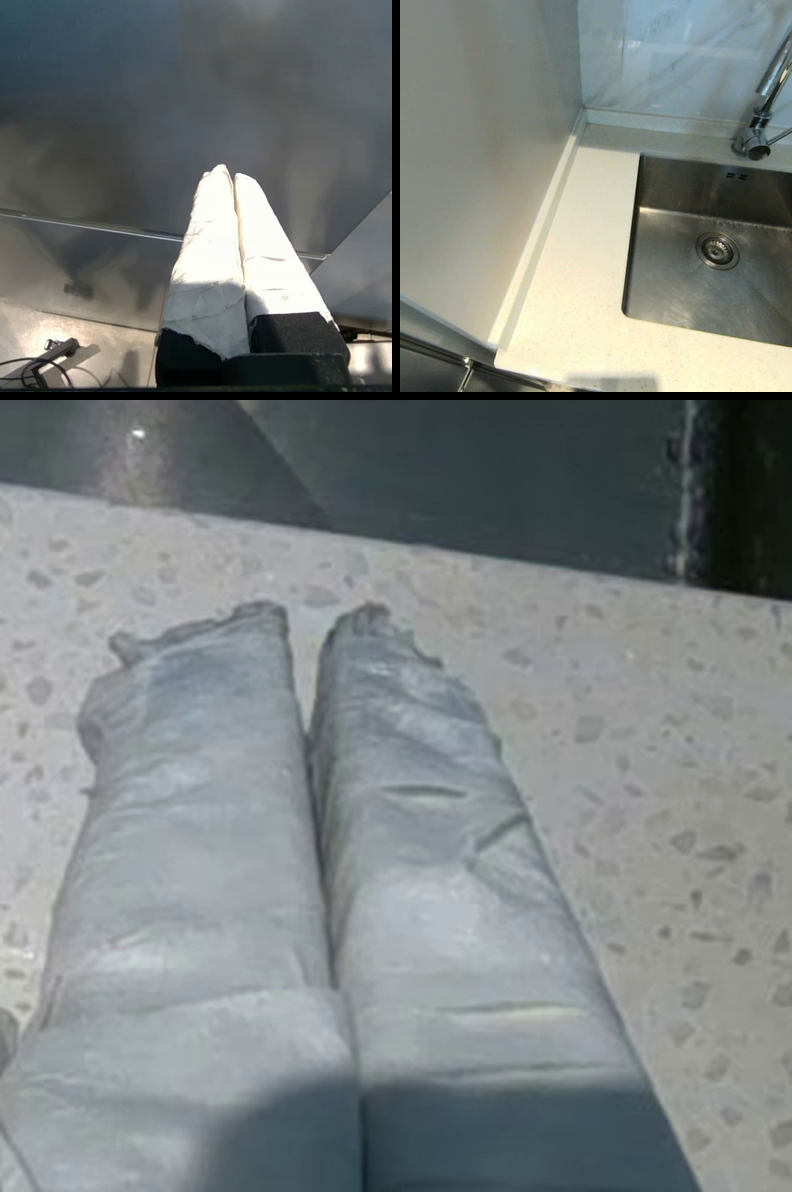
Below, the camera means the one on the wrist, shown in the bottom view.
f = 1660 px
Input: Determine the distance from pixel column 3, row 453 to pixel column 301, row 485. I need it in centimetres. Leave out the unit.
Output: 9.9
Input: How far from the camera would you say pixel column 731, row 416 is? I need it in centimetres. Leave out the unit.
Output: 55.5
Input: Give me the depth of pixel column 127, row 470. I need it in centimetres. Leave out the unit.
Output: 54.0
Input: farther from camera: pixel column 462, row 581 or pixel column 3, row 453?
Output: pixel column 3, row 453
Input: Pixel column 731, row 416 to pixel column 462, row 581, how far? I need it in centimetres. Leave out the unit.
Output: 31.3
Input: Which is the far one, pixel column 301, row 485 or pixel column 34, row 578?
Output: pixel column 301, row 485
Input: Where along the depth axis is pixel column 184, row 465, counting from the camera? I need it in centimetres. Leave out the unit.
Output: 54.1
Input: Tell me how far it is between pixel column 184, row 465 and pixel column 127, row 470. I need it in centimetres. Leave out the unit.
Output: 1.9
